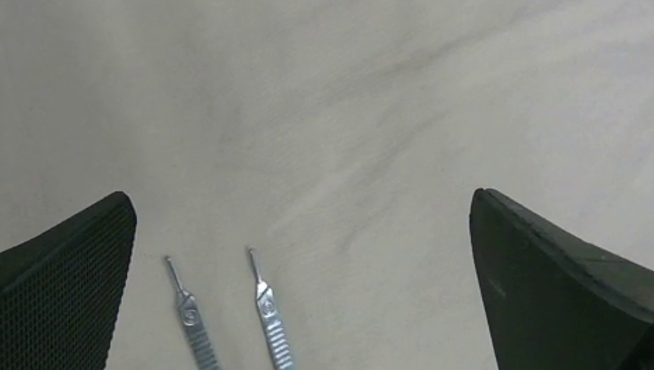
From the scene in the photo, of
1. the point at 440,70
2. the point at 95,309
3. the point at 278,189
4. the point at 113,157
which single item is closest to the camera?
the point at 95,309

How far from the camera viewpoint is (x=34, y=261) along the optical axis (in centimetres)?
9.6

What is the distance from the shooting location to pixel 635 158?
35.7cm

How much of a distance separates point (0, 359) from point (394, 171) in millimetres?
233

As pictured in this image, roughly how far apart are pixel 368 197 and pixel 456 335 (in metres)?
0.091

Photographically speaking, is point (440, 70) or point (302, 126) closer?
point (302, 126)

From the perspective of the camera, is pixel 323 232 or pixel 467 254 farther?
pixel 467 254

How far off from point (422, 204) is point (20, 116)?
0.190 m

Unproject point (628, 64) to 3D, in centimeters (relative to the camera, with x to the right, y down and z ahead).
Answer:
(17.3, -6.9, 34.7)

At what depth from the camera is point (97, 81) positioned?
0.247 meters

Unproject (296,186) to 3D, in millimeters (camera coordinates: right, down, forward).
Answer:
(-14, 0, 284)

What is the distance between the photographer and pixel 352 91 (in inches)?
11.34

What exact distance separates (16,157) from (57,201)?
0.025m

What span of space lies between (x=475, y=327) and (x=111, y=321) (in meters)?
0.239

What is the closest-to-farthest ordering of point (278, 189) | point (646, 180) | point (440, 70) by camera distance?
1. point (278, 189)
2. point (440, 70)
3. point (646, 180)

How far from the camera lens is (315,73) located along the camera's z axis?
11.04 inches

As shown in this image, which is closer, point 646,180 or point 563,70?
point 563,70

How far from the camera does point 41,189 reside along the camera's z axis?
0.245m

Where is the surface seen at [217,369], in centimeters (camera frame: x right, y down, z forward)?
(-5.0, 8.3, 28.1)

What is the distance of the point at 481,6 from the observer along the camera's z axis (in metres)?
0.308

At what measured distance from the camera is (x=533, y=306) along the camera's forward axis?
0.112 metres

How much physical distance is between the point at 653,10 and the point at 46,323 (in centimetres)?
36.5

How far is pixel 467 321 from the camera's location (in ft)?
1.075
